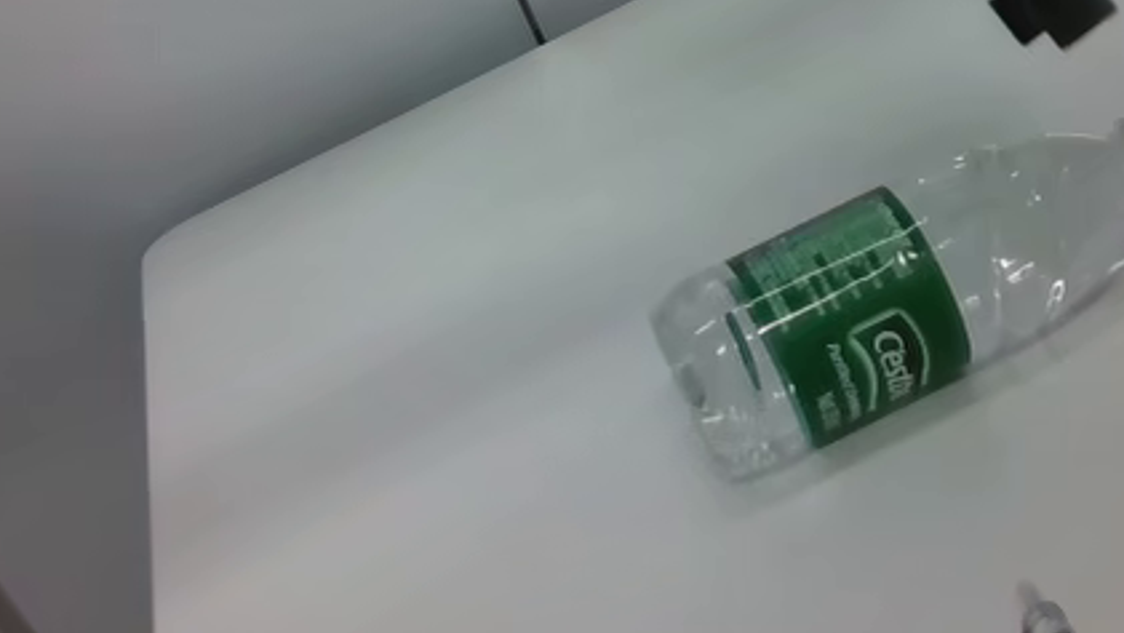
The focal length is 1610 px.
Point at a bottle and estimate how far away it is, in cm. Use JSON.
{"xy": [863, 308], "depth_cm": 45.9}
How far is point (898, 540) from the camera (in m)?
0.435
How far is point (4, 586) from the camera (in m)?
0.894
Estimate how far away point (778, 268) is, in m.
0.469
